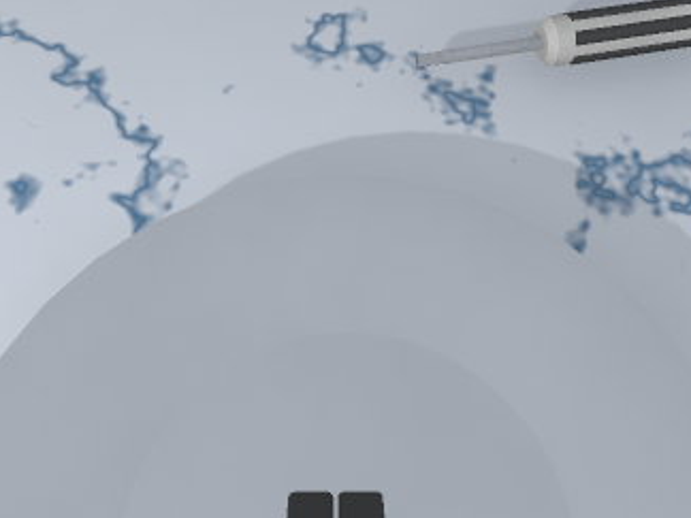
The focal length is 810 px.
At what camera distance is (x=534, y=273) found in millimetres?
266

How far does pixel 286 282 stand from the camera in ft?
0.871

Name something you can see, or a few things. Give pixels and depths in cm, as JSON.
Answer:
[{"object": "screwdriver", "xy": [606, 33], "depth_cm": 30.3}, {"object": "plate", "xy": [335, 378], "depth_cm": 26.0}]

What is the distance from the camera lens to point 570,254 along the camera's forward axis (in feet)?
0.870

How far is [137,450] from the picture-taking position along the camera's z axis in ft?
0.809
